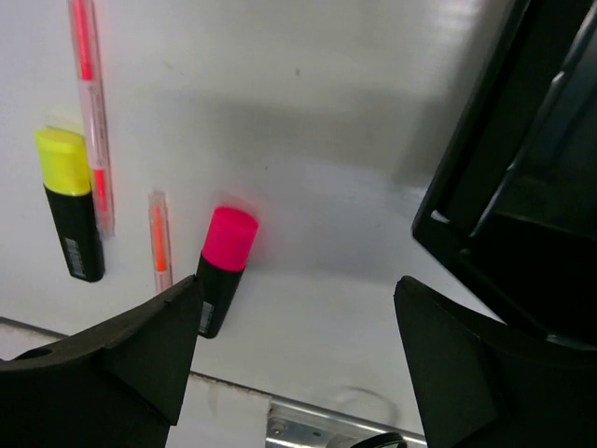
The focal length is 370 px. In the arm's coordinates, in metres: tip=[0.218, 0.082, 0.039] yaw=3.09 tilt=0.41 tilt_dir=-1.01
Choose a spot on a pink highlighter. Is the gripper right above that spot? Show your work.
Pink highlighter: pixel (224, 266)
Going straight down, the gripper lands at: (325, 216)
Error right in the image ≈ -0.055 m
Error up in the image ≈ -0.031 m
Image right, in the arm's axes = (cos(yaw), sin(yaw)) = (cos(3.09), sin(3.09)) = (-0.999, 0.052)
Image up, in the arm's axes = (-sin(yaw), cos(yaw)) = (-0.052, -0.999)
Move = error right × image right + error up × image up = -0.055 × (-0.999, 0.052) + (-0.031) × (-0.052, -0.999) = (0.057, 0.028) m
New position = tip + move = (0.218, 0.082) + (0.057, 0.028) = (0.275, 0.110) m
Length of the move = √(0.057² + 0.028²) = 0.064 m
Lined up (within 0.02 m)? 0.064 ≥ 0.02, so no
